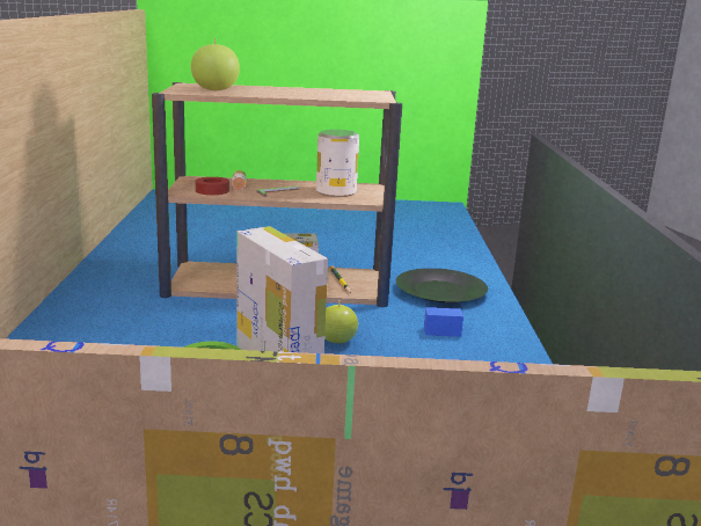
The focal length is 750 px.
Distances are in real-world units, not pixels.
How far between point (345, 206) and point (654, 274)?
515 mm

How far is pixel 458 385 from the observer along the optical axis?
0.66 m

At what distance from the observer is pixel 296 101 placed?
1.25m

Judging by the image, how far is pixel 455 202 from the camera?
2.08 meters

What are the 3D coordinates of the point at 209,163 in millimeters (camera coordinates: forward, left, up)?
(2043, 387, 271)

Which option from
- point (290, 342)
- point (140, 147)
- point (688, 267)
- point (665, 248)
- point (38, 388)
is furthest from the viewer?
point (140, 147)

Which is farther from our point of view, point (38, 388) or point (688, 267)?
point (688, 267)

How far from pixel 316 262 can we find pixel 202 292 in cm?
43.6

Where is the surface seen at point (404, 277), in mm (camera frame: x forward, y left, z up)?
(1472, -106, -28)

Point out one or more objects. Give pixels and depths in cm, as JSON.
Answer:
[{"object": "can", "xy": [337, 162], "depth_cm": 132.2}, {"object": "block", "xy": [443, 322], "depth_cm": 125.1}, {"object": "plate", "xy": [442, 285], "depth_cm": 146.7}]

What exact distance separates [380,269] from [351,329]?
186mm

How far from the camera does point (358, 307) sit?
4.443ft

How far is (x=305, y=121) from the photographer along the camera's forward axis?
2.01 meters

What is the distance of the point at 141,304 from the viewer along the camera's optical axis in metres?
1.32

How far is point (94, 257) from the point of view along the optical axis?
152.9 cm

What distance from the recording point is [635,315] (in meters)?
1.30

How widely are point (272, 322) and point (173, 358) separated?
395mm

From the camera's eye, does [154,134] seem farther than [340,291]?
No
